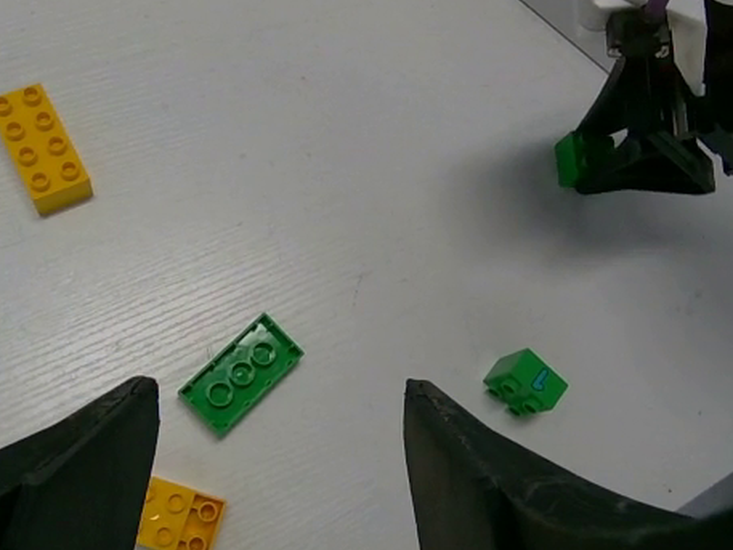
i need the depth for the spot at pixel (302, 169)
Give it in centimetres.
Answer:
approx. 38.7 cm
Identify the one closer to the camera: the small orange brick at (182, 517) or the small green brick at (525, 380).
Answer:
the small orange brick
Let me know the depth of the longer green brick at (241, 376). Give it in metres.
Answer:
approx. 0.329 m
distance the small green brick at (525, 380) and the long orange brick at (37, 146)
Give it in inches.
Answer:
approx. 11.5 in
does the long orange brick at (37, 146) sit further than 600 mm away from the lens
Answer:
no
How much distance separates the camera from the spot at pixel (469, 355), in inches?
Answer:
approx. 15.0 in
